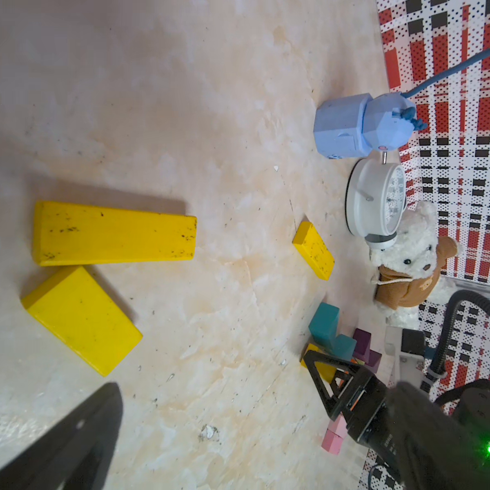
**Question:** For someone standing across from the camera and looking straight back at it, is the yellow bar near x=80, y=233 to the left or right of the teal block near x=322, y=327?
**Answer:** right

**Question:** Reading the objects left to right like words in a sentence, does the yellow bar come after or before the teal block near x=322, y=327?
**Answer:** before

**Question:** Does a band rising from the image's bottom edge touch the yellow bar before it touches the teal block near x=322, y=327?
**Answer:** no

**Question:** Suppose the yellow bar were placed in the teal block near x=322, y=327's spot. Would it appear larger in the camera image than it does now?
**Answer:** no

